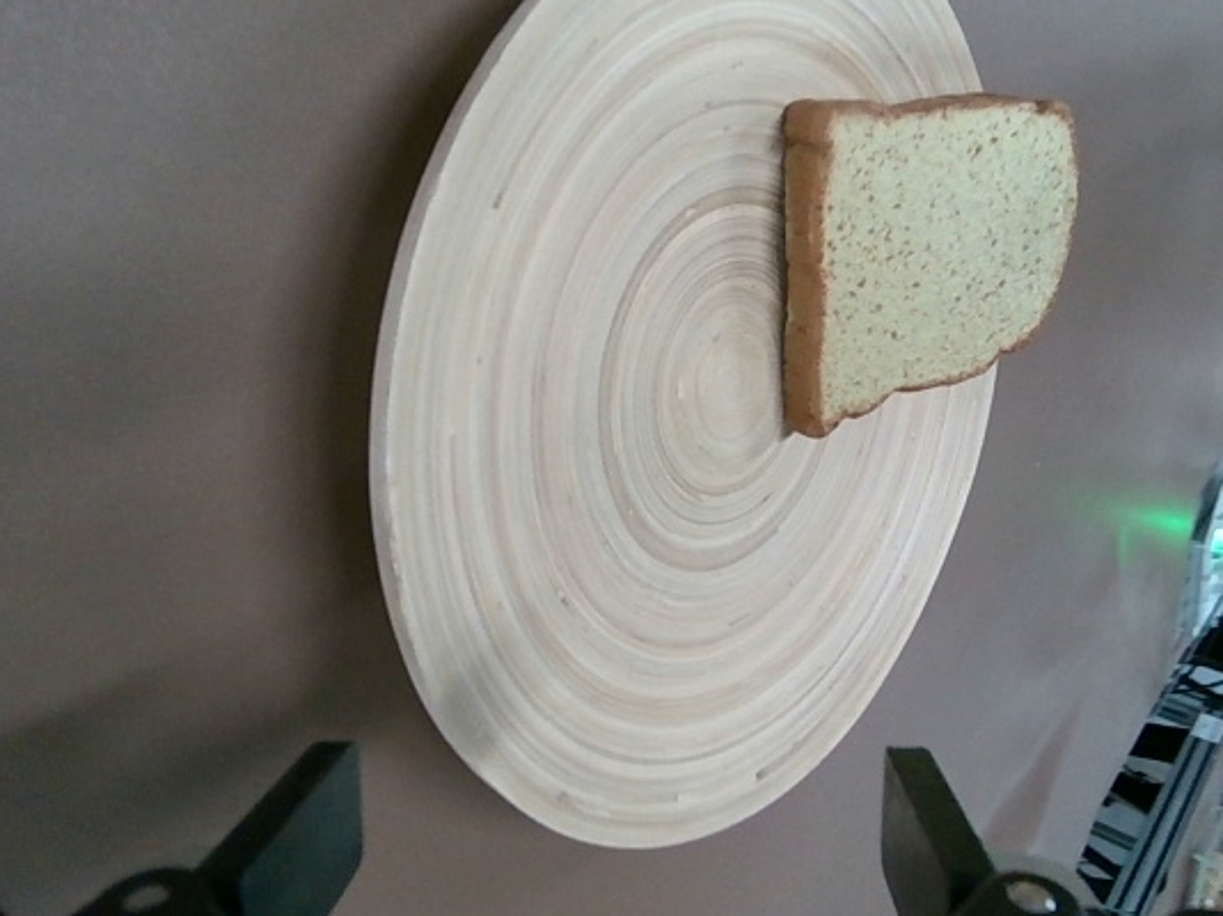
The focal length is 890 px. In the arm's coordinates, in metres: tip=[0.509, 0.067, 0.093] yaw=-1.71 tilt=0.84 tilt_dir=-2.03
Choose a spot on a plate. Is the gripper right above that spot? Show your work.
Plate: pixel (630, 445)
Going straight down, the gripper lands at: (446, 648)
Gap right in the image ≈ 0.084 m
Gap up in the image ≈ 0.021 m
Image right, in the arm's axes = (cos(yaw), sin(yaw)) = (cos(-1.71), sin(-1.71)) = (-0.139, -0.990)
Image up, in the arm's axes = (-sin(yaw), cos(yaw)) = (0.990, -0.139)
Move = gap right × image right + gap up × image up = 0.084 × (-0.139, -0.990) + 0.021 × (0.990, -0.139) = (0.009, -0.086) m
New position = tip + move = (0.509, 0.067) + (0.009, -0.086) = (0.518, -0.019) m
Length of the move = √(0.009² + (-0.086)²) = 0.086 m
Lined up (within 0.02 m)? 0.086 ≥ 0.02, so no
